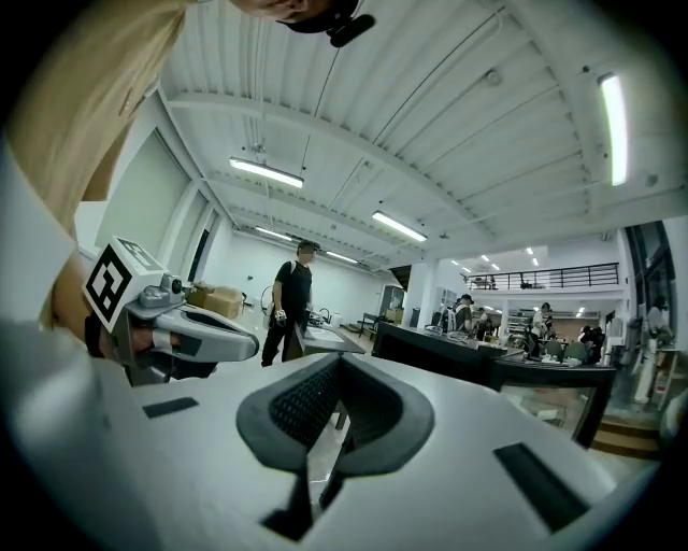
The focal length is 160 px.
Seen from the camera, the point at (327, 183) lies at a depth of 2.56 m.
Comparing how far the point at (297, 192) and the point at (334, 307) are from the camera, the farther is the point at (334, 307).
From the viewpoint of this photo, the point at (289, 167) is 2.28 m away.
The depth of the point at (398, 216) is 3.03 m.
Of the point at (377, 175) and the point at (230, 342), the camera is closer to the point at (230, 342).
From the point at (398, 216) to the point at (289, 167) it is 2.17 m.
